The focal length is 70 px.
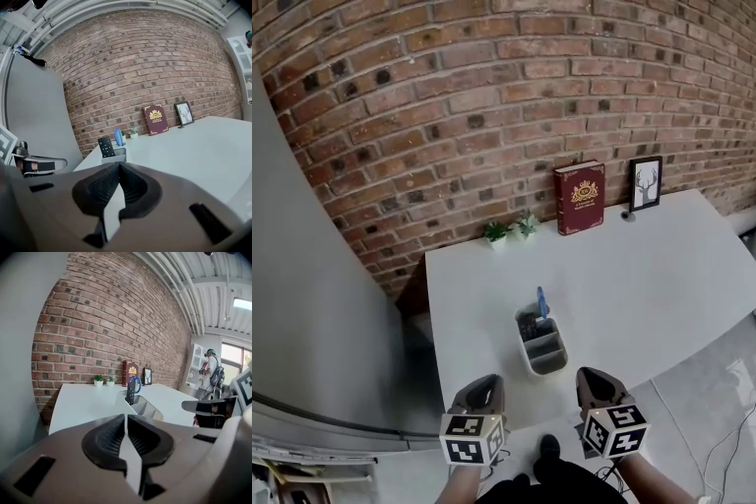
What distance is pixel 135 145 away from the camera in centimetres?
47.4

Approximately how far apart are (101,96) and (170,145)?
2.044 feet

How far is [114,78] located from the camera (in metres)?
0.58

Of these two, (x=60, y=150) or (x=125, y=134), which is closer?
(x=60, y=150)

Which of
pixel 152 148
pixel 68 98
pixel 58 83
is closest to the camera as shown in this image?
pixel 152 148

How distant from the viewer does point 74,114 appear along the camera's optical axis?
2.085 ft

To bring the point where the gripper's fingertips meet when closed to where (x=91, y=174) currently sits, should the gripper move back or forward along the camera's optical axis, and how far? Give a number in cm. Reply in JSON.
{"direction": "back", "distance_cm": 4.4}

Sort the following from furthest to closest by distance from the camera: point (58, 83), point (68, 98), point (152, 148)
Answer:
point (68, 98) → point (58, 83) → point (152, 148)

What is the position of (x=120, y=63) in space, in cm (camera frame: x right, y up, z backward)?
(-3.6, 56.2, -55.4)

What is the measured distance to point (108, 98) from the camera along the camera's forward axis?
610mm

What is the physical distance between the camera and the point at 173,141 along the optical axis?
395mm

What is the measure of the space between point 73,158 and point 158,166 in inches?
24.70

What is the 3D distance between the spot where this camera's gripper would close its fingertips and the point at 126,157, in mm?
116

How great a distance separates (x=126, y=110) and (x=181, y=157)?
50.6 cm

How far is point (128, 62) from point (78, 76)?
0.50 m

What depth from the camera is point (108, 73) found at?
22.48 inches

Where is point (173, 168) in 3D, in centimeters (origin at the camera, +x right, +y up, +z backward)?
(17.0, -14.8, -22.3)

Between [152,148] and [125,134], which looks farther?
[125,134]

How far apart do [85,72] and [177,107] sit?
0.91 meters

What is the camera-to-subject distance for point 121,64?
55.5 cm

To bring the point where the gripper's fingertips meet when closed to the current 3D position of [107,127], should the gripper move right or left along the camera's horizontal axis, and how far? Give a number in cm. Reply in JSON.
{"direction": "left", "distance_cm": 14.9}

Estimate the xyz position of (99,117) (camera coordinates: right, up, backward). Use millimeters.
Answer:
(-241, 78, -638)

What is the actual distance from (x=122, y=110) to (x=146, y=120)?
0.719ft

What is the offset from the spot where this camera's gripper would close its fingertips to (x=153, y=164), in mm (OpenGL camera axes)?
(129, -101, -165)

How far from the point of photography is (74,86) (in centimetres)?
58.9

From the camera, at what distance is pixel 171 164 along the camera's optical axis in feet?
0.79
